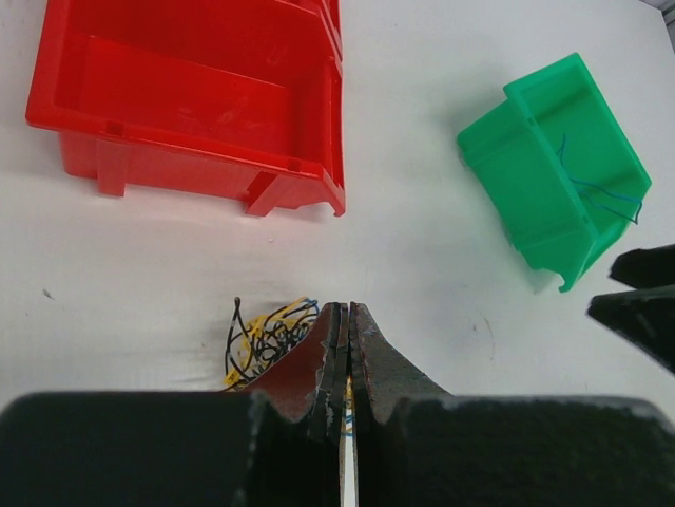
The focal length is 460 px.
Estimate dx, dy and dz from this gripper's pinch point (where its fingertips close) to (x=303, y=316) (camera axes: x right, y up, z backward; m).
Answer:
(-0.027, -0.023, -0.166)

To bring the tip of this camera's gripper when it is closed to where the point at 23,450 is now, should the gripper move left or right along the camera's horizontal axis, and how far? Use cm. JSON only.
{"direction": "left", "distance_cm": 2.6}

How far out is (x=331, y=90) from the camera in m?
0.326

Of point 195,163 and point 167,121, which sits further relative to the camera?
point 167,121

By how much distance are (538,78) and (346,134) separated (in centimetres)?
16.4

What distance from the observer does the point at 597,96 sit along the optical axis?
412 millimetres

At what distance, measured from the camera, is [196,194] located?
0.307 metres

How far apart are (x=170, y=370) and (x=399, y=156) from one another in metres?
0.244

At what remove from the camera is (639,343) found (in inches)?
8.36

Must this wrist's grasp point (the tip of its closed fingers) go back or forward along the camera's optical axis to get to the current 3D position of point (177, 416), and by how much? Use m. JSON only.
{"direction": "back", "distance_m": 0.116}

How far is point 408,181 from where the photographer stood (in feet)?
1.274

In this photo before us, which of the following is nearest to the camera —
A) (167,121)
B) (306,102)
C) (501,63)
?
(167,121)

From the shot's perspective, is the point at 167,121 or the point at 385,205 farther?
the point at 385,205

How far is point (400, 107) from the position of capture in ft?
1.331

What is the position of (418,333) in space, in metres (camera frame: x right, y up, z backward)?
(0.063, -0.062, -0.353)

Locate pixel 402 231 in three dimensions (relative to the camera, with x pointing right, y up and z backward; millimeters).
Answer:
(53, 17, -372)

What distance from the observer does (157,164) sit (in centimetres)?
25.7

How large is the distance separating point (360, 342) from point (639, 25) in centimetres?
78.3

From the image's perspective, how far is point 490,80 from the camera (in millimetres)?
469

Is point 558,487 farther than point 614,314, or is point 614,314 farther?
point 614,314

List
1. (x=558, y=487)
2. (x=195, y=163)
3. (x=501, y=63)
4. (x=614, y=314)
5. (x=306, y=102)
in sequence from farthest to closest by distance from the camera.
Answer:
(x=501, y=63) > (x=306, y=102) > (x=195, y=163) > (x=614, y=314) > (x=558, y=487)

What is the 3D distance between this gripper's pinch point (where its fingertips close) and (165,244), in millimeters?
182

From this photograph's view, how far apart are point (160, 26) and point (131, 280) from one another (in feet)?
0.528

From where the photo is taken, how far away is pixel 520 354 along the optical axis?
39.3cm

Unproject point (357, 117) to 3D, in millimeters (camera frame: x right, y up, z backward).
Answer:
(17, 112, -381)

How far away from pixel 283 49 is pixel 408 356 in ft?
0.778

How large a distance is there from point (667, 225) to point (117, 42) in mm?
614
